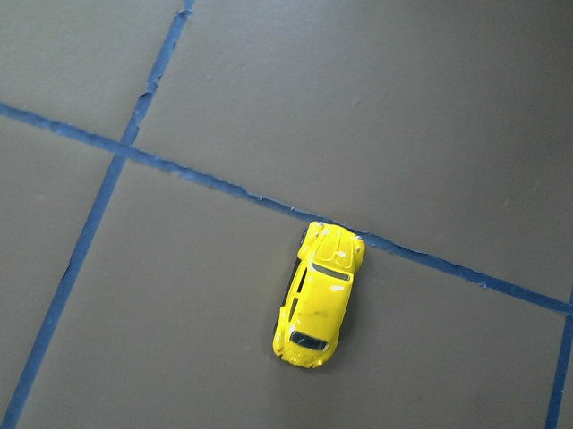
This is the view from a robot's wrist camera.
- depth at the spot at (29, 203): 31.1 centimetres.
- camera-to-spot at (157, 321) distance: 31.0 centimetres.
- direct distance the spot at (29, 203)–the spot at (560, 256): 43.2 centimetres.
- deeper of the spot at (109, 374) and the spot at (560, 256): The spot at (560, 256).
